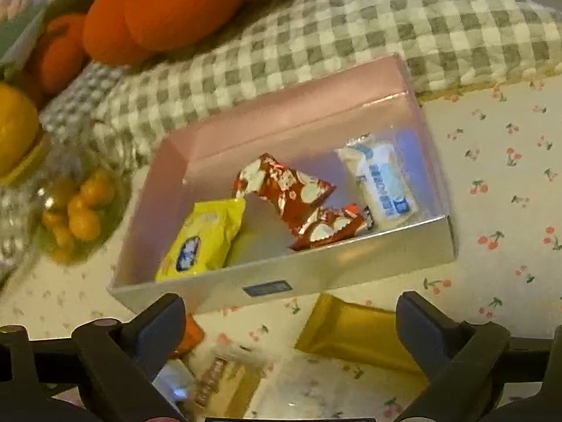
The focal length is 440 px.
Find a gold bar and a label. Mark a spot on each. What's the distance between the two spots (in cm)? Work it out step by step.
Gold bar: at (358, 333), depth ≈ 24.6 cm
Label: at (267, 289), depth ≈ 28.7 cm
Offset in the image plane ≈ 5.8 cm
Depth offset = 28.7 − 24.6 = 4.1 cm
Total distance = √(offset in the image plane² + depth offset²) = √(5.8² + 4.1²) = 7.1 cm
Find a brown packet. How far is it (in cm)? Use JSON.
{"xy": [226, 380], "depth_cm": 24.9}
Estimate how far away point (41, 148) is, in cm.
39.6
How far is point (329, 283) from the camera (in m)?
0.281
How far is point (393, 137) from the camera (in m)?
0.360
